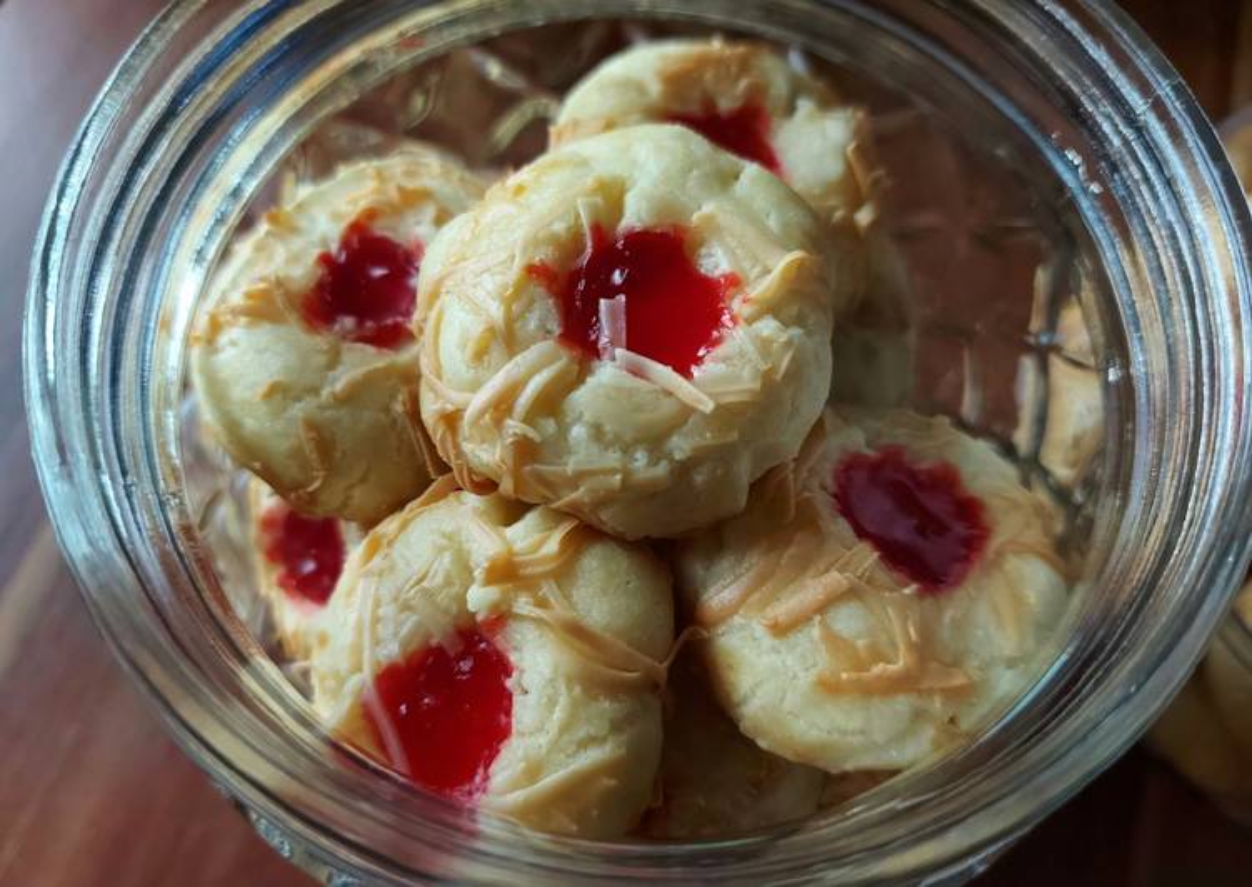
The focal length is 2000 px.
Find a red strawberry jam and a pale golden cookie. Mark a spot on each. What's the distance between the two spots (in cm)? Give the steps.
Red strawberry jam: at (647, 295), depth ≈ 18.9 cm
Pale golden cookie: at (614, 354), depth ≈ 18.6 cm
Offset across the image ≈ 0.7 cm
Depth offset = 18.9 - 18.6 = 0.3 cm
Distance = √(offset across the image² + depth offset²) = √(0.7² + 0.3²) = 0.8 cm
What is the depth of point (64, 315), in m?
0.195
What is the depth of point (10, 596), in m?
0.245
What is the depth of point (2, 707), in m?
0.237
